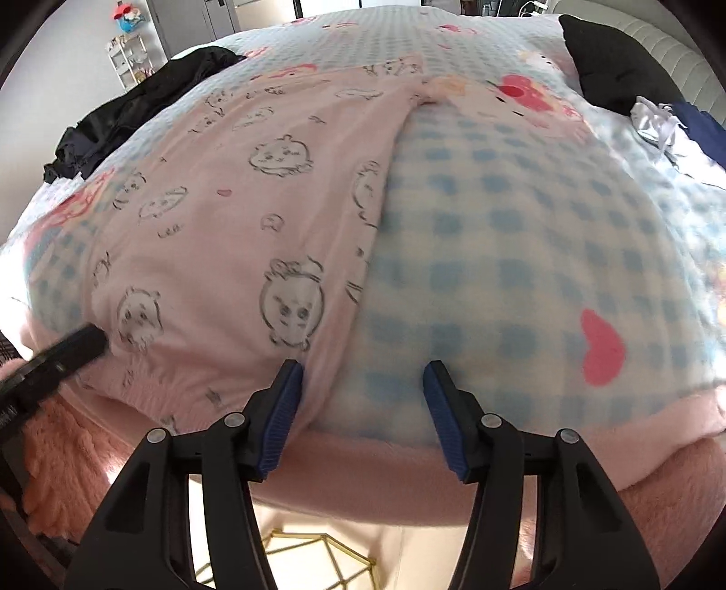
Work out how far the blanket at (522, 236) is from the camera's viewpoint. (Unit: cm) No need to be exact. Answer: Approx. 12 cm.
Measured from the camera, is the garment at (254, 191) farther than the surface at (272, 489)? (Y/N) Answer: Y.
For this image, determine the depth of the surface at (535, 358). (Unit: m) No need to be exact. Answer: Approx. 0.09 m.
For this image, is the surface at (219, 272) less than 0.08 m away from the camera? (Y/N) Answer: N.
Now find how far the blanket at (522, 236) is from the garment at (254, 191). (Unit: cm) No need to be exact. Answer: Approx. 14 cm.
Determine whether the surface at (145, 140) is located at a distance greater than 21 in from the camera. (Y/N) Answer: N.
